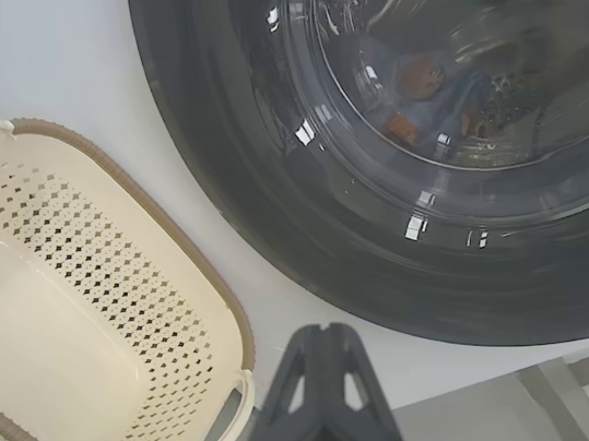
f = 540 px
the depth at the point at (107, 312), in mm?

538 millimeters.

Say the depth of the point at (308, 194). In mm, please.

397 millimeters.

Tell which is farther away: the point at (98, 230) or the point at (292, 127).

The point at (98, 230).

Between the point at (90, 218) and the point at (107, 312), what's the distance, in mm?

102 millimeters.

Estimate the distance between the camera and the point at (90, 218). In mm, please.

494 millimeters.

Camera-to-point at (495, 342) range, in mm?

401 millimeters.

